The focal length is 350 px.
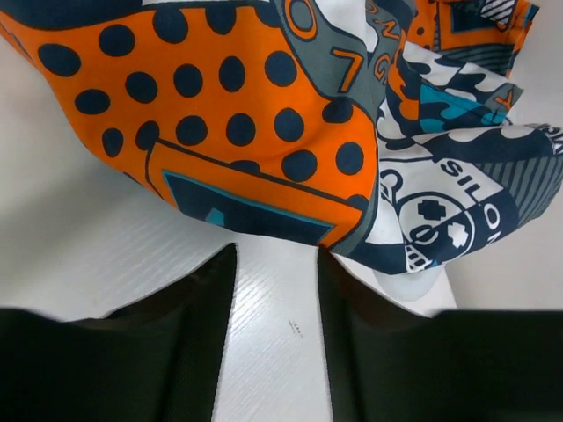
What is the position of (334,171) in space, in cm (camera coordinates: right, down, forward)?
(1.7, -1.4, 12.8)

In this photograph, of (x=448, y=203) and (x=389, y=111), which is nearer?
(x=448, y=203)

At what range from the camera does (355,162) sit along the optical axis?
0.13 metres

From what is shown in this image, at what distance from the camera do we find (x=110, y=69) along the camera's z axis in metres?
0.13

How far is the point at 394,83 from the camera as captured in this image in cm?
26.5

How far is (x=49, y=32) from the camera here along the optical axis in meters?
0.11

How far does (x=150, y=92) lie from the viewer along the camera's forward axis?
136mm

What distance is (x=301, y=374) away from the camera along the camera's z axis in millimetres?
267

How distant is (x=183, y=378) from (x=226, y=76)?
0.10 meters

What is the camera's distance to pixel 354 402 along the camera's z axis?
6.8 cm

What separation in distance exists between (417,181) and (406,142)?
47 millimetres

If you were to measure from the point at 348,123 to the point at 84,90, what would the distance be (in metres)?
0.10

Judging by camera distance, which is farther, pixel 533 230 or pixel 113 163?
pixel 533 230

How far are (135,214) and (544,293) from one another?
456 mm

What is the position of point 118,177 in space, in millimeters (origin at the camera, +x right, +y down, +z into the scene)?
(-92, -17, 185)

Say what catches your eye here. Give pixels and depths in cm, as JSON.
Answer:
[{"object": "shorts", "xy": [237, 114], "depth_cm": 12.9}]

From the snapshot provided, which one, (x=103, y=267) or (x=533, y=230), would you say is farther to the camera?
(x=533, y=230)

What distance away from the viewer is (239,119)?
129 mm
